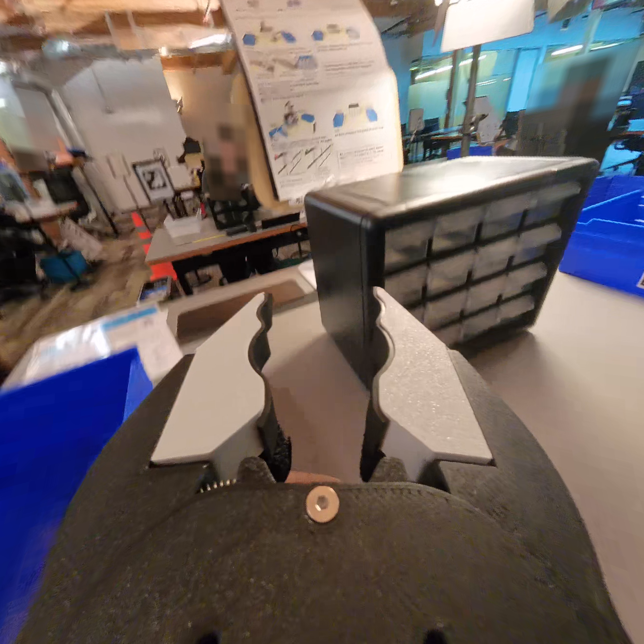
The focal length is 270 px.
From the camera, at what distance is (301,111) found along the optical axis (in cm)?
51.5

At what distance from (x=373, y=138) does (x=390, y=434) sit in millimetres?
659

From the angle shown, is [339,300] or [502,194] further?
[339,300]

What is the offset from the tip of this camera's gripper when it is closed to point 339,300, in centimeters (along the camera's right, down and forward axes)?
(2.1, -1.0, 16.8)

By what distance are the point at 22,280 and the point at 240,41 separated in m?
4.190

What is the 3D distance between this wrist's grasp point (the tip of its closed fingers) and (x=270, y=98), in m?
0.530

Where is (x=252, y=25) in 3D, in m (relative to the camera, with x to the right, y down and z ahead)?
(-0.125, -0.535, 0.488)

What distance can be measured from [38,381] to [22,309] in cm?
387.1

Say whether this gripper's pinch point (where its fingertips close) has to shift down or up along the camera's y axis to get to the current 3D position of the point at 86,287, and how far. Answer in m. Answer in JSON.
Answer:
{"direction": "up", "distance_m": 0.392}

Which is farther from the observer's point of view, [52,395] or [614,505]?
[52,395]

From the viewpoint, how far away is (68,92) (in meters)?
4.922

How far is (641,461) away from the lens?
0.784 ft

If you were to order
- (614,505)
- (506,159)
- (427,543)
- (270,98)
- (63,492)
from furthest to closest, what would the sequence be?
(270,98) > (506,159) > (63,492) > (614,505) > (427,543)

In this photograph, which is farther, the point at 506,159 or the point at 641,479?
the point at 506,159

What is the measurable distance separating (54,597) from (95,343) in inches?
23.73

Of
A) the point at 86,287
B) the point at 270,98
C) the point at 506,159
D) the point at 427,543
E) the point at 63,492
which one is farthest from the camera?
the point at 86,287

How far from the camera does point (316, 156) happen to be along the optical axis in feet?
1.800

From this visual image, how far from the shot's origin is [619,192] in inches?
32.63

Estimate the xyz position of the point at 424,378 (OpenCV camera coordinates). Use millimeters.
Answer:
(31, 17, 82)

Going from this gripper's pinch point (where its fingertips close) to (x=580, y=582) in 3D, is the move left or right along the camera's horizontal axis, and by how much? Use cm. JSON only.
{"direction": "right", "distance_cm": 4.2}

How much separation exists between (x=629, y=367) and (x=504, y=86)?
6914 millimetres

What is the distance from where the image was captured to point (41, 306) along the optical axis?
2.882m

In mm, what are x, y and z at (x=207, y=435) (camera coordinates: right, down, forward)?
(-28, 28, 66)

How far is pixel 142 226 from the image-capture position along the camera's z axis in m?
2.740

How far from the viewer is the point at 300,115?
51.6cm

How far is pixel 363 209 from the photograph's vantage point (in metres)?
0.224

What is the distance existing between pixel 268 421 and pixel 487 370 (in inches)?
13.95
